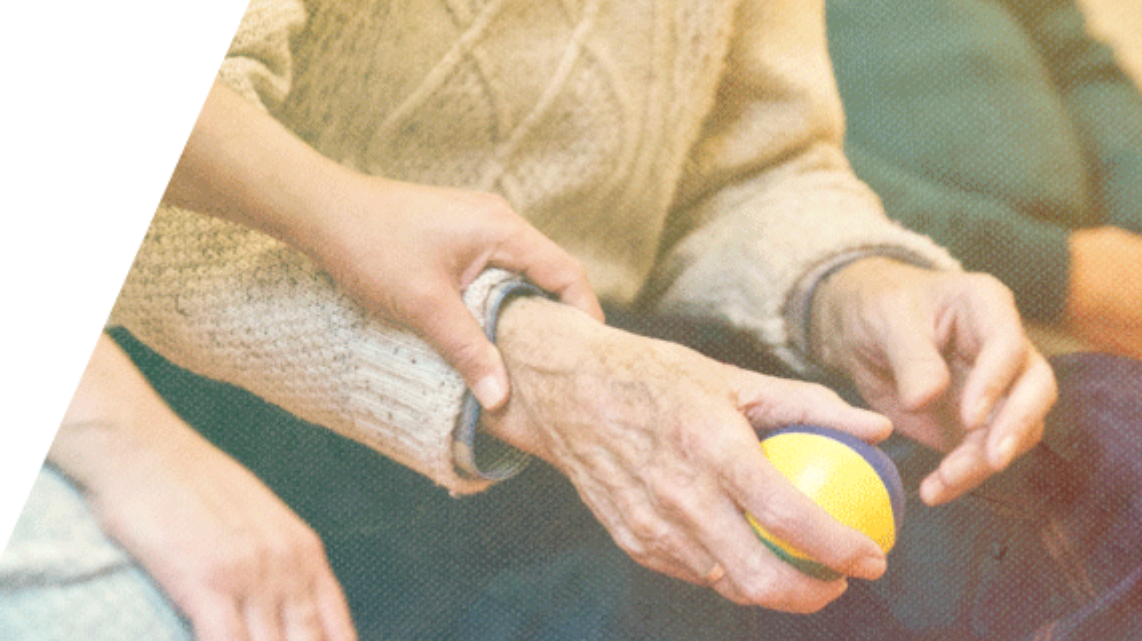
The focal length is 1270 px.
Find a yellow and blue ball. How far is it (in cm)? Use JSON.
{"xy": [836, 485], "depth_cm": 48.6}
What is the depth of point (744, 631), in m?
0.532
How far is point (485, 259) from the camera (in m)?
0.550
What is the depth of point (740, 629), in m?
0.534
